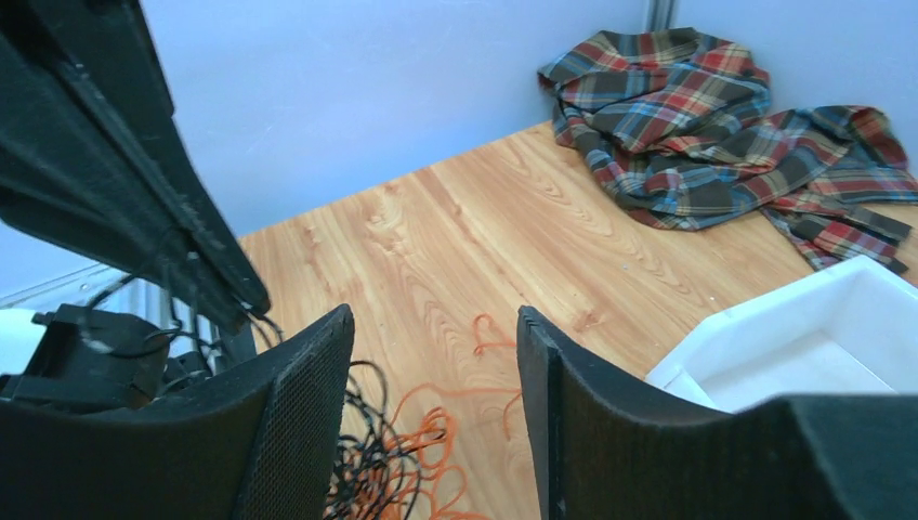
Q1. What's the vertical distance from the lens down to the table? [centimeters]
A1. 35

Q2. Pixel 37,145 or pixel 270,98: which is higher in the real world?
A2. pixel 37,145

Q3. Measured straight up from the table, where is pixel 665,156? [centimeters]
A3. 2

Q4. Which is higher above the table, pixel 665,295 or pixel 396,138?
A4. pixel 396,138

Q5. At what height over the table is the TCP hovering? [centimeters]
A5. 23

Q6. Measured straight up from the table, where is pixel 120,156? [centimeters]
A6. 30

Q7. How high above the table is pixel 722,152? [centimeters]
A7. 3

